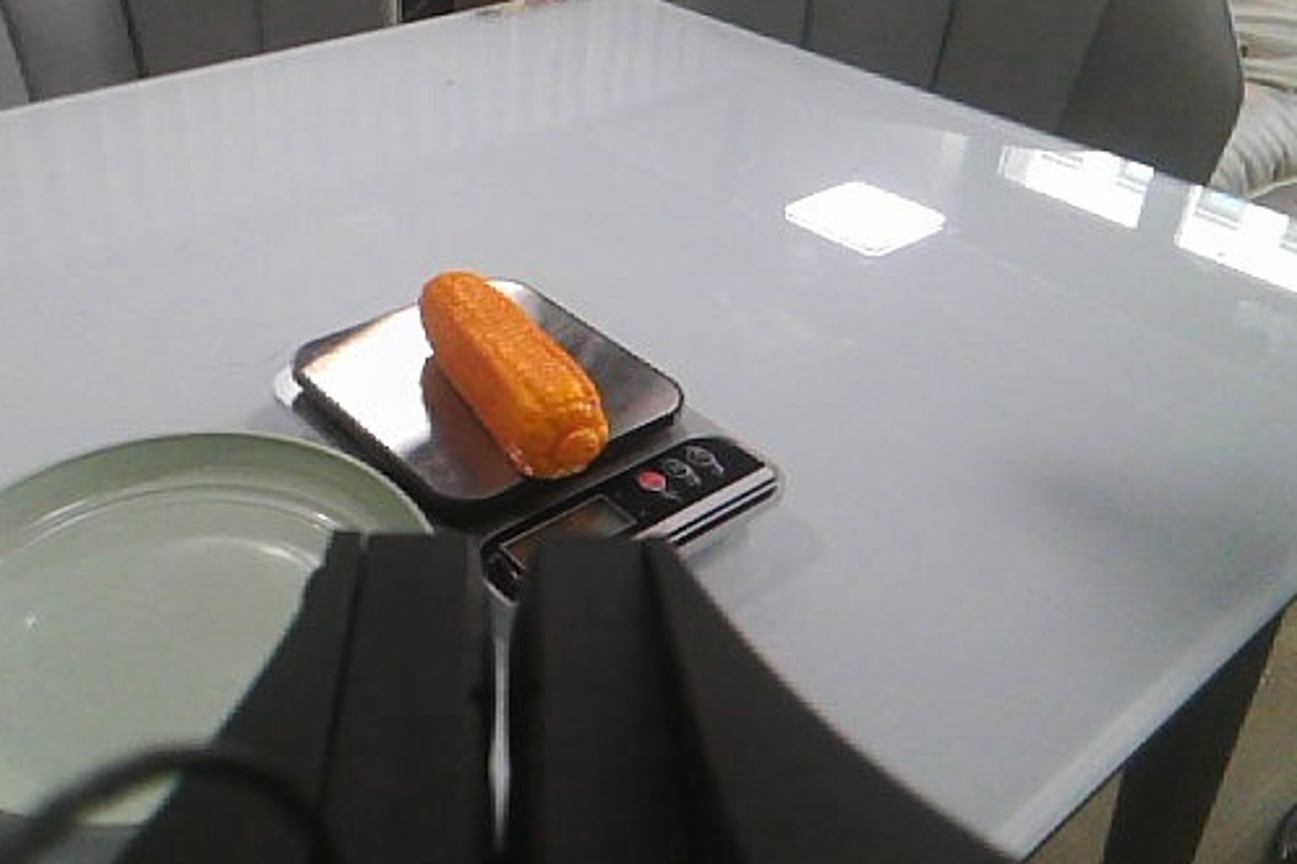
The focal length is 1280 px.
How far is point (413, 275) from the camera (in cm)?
73.7
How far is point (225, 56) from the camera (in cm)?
132.5
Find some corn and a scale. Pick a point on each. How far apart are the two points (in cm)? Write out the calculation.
Corn: at (531, 392), depth ≈ 50.2 cm
Scale: at (669, 478), depth ≈ 53.9 cm
Gap in the image plane ≈ 7.0 cm
Depth gap = 53.9 − 50.2 = 3.7 cm
Total distance = √(gap in the image plane² + depth gap²) = √(7.0² + 3.7²) = 7.9 cm
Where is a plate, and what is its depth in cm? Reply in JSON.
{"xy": [95, 617], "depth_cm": 48.0}
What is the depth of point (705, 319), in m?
0.701
